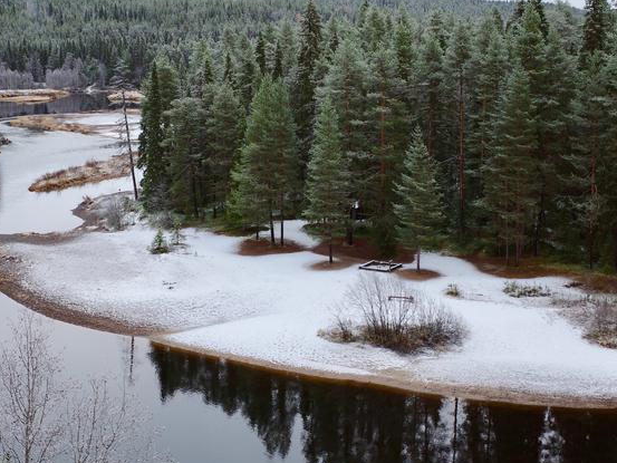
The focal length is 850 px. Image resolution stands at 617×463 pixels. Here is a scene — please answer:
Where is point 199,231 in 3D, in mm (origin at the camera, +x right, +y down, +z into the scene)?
(-7503, -9, 57680)

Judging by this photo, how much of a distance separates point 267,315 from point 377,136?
14.2 m

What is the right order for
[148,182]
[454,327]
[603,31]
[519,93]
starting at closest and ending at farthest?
[454,327] → [519,93] → [603,31] → [148,182]

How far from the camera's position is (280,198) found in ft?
169

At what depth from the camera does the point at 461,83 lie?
50.3 metres

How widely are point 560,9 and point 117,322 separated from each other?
164ft

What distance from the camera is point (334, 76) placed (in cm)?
5127

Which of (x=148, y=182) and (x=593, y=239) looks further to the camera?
(x=148, y=182)

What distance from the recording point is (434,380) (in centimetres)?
3459

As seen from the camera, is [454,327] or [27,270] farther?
[27,270]

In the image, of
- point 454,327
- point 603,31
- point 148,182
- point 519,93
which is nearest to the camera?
point 454,327

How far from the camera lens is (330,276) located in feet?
153

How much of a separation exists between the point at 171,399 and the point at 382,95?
24178 millimetres

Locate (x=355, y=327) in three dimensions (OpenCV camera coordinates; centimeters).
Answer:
(214, 441, 3920)

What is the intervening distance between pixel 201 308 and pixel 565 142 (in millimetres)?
22622

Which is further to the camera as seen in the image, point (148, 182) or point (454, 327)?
point (148, 182)

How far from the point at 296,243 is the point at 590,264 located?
57.7ft

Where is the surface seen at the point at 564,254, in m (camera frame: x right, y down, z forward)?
(14.27, 1.30, 48.17)

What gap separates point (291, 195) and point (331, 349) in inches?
704

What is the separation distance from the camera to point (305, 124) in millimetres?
57643

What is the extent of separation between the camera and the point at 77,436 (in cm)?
1705

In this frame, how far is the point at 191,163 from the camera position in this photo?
60.8 meters

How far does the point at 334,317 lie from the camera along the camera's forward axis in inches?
1597
